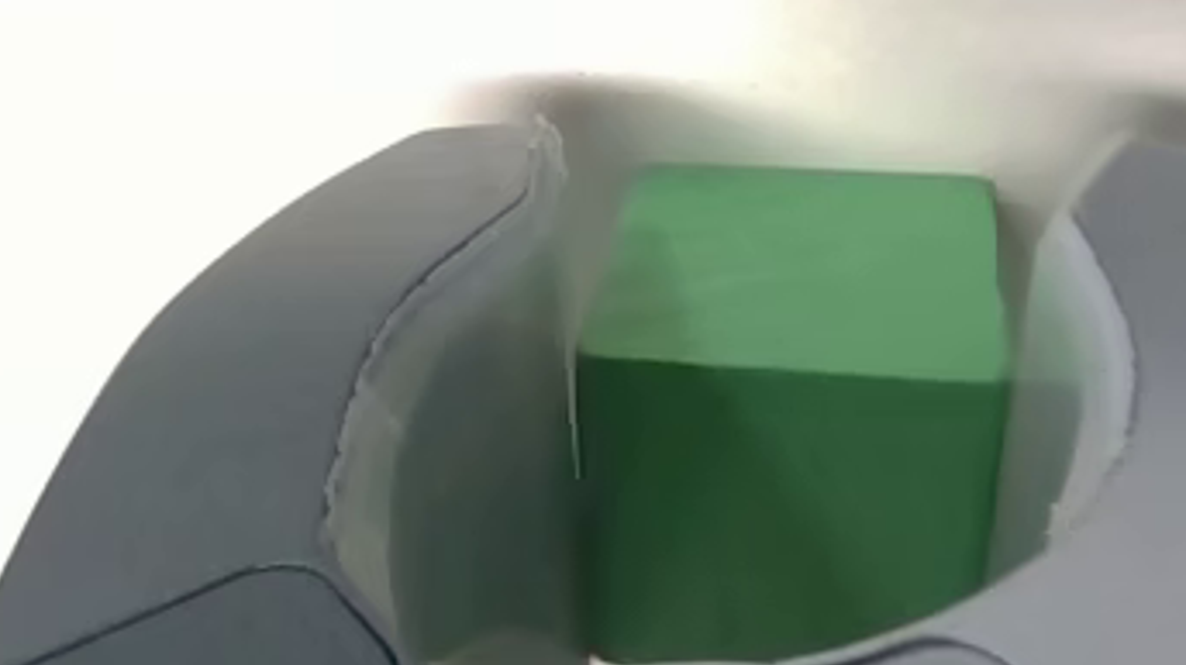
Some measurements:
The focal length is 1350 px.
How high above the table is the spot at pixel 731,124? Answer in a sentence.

Its height is 0.0 centimeters.

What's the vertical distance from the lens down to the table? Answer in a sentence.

It's 14.1 centimeters up.

